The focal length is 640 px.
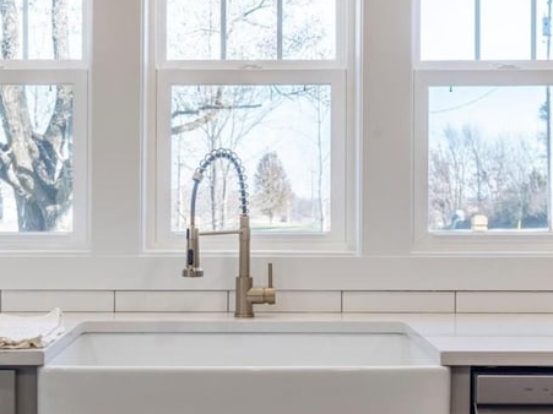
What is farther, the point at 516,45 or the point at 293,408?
the point at 516,45

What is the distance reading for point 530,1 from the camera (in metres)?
2.17

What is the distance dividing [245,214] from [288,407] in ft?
2.20

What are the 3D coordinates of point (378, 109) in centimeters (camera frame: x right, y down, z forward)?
(32, -31, 203)

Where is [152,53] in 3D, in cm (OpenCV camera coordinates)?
(-41, -50, 210)

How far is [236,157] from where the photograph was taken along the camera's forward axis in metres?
1.91

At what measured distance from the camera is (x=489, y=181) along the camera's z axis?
2137mm

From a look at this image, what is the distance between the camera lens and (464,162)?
6.99ft

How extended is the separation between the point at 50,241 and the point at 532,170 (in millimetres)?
1601

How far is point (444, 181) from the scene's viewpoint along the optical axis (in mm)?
2128

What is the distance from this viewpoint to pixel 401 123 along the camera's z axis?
6.68 ft

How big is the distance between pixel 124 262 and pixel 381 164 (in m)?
0.86

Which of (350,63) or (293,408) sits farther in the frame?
(350,63)

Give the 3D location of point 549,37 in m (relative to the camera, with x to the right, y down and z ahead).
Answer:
(0.90, -0.56, 2.17)

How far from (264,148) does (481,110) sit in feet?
2.38

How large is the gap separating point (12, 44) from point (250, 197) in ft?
3.09

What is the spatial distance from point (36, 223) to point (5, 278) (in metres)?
0.21

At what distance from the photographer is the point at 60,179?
6.87ft

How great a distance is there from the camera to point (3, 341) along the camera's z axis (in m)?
1.42

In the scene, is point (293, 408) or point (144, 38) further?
point (144, 38)

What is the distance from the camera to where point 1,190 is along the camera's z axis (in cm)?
209
